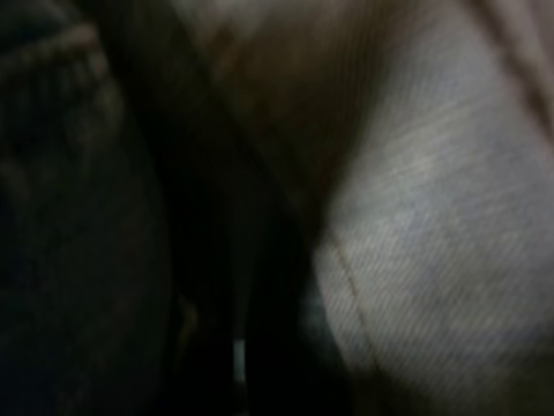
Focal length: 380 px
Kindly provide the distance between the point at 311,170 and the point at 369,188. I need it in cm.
1.2
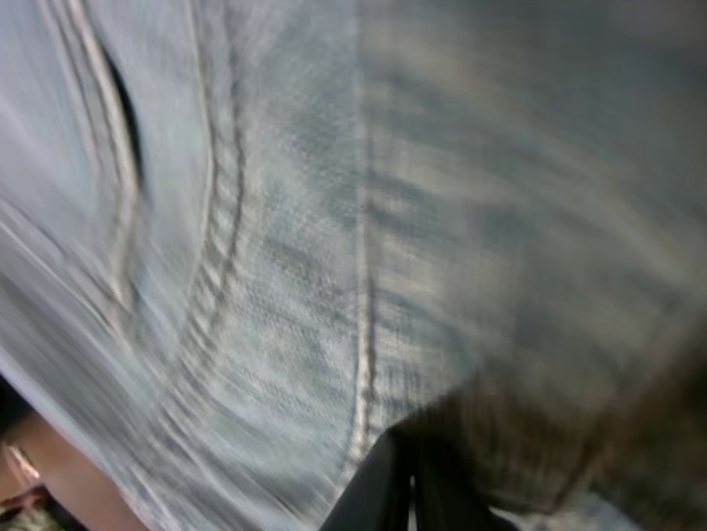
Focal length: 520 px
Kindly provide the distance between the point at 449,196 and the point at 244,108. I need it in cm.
4.0
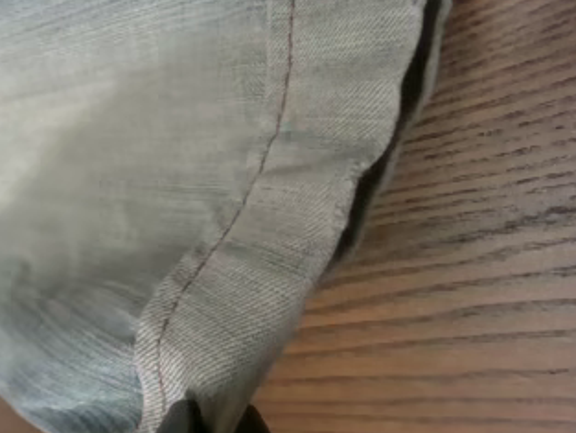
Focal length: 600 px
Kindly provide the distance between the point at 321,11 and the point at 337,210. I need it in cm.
4.1
